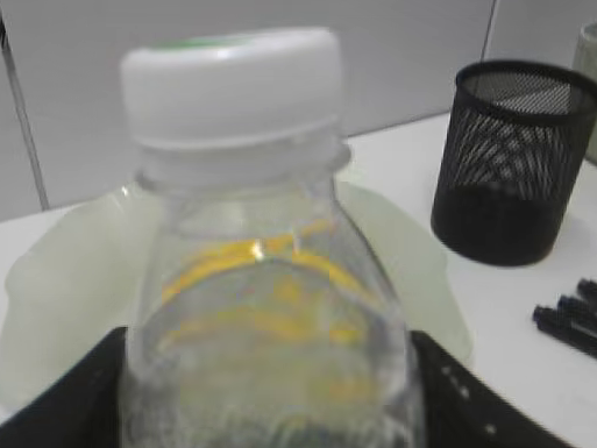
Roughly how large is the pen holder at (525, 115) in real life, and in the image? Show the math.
True size ≈ 13.1 cm
Opposite edges: (499, 264), (535, 63)
Size in pixels = √((535 − 499)² + (264 − 63)²) = 204 px
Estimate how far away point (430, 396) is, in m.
0.095
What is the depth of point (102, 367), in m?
0.098
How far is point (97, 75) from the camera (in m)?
0.388
